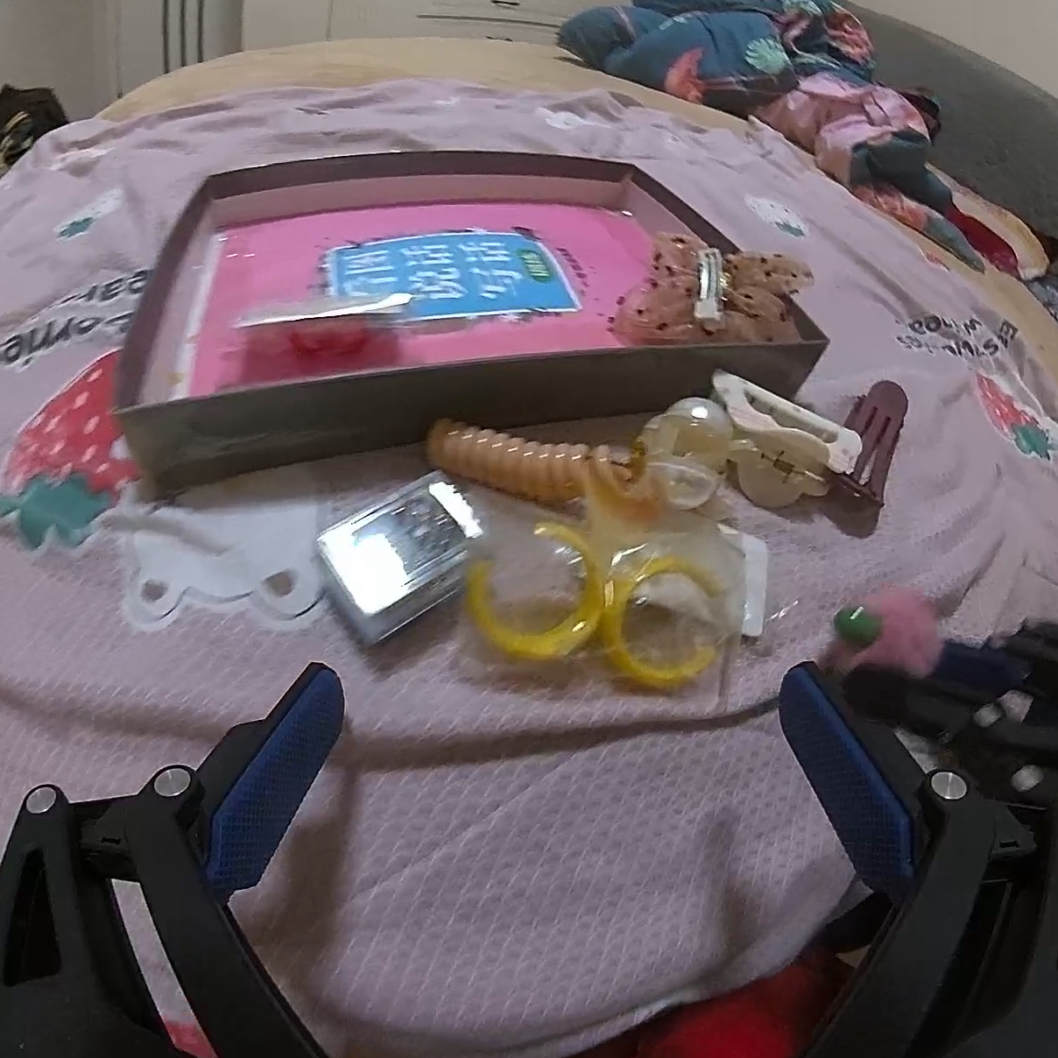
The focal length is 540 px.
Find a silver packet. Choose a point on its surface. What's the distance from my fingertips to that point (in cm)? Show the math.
Where the fingertips would meet: pixel (556, 663), depth: about 13.1 cm
Silver packet: pixel (397, 552), depth: about 14.3 cm
Ahead = object depth - fingertip depth = 14.3 - 13.1 = 1.2 cm
Right of the fingertips: about -4.3 cm
Down from the fingertips: about -2.7 cm
Straight-line distance = sqrt(ahead^2 + right^2 + down^2) = sqrt(1.2^2 + (-4.3)^2 + (-2.7)^2) = 5.2 cm
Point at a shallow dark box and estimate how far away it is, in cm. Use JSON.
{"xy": [470, 395], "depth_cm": 17.7}
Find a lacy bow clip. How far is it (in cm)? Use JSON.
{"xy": [712, 293], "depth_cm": 23.2}
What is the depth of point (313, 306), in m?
0.19
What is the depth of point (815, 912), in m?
0.13
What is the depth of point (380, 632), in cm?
13.9
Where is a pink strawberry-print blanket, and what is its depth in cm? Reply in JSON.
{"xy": [470, 841], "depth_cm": 11.9}
